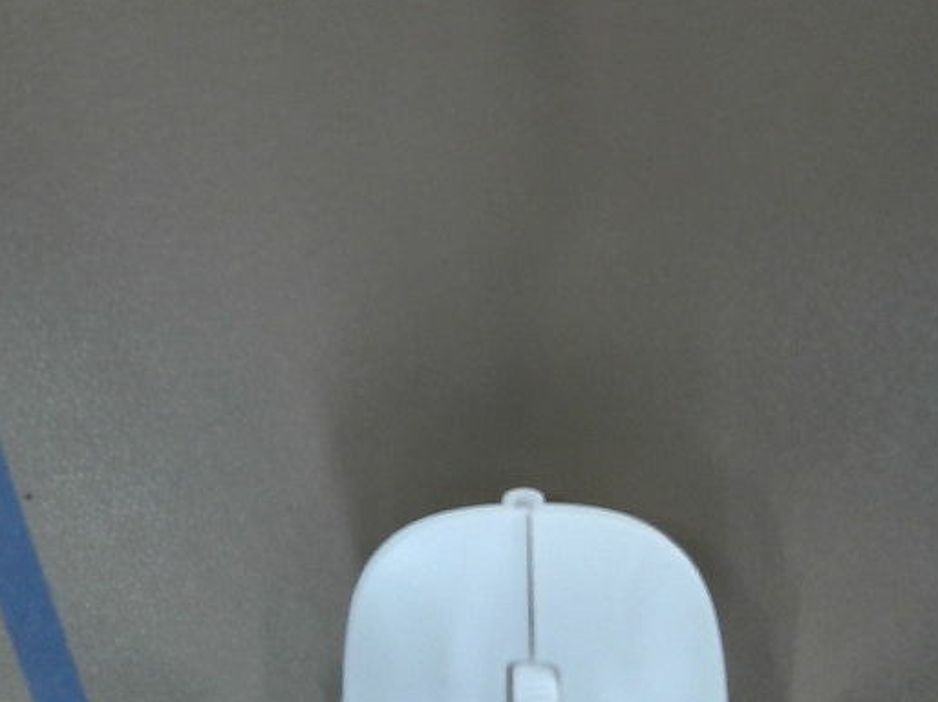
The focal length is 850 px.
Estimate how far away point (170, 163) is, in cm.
12.5
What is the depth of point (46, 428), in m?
0.142
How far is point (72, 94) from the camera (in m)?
0.122
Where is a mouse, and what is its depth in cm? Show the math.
Location: (536, 668)
Opposite edges: (344, 648), (721, 648)
Size in the image = 721 - 344 = 377 px
Physical size: about 5.9 cm
Distance = focal length * physical size / size in the image = 850 * 5.9 / 377 = 13.3 cm
